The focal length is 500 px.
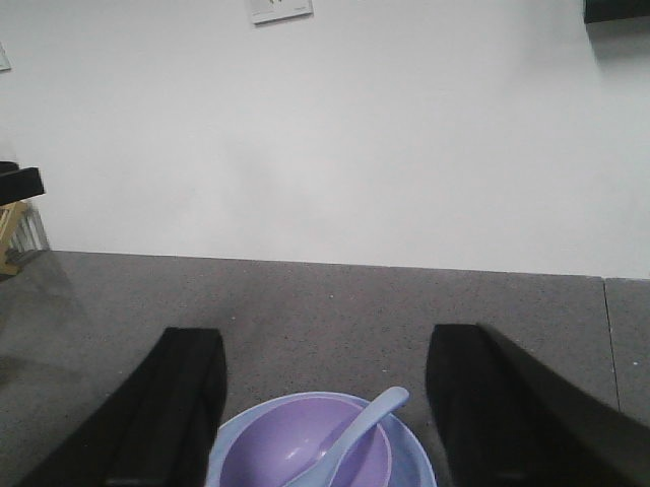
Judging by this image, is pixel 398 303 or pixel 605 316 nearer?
pixel 605 316

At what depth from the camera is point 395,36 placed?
59.8 cm

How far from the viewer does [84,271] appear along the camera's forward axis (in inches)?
37.26

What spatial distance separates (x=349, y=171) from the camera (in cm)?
70.5

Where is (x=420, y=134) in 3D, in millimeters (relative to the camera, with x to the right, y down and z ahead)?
(122, -119, 640)

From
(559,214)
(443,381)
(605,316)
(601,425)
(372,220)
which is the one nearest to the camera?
(601,425)

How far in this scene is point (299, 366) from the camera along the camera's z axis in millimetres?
590

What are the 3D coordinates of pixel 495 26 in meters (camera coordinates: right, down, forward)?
(0.186, -0.220, 0.554)

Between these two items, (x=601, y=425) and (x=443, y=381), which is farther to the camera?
(x=443, y=381)

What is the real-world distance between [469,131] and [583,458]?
0.582 meters

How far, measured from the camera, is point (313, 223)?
771 millimetres

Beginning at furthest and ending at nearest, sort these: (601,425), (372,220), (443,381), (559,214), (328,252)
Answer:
(328,252) → (372,220) → (559,214) → (443,381) → (601,425)

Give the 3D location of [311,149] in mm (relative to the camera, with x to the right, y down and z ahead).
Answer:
(-19, -111, 711)

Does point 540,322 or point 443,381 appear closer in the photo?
point 443,381

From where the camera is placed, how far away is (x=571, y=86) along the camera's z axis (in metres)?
0.551

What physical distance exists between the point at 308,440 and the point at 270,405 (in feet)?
0.190

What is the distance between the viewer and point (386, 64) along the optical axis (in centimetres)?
61.6

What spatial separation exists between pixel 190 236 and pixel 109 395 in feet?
1.063

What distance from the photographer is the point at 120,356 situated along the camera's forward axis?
2.290 ft

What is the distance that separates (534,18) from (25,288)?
0.929 meters

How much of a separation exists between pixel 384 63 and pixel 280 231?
31.4 cm

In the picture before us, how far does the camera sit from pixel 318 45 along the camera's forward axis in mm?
639

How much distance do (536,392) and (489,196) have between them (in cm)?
58.8
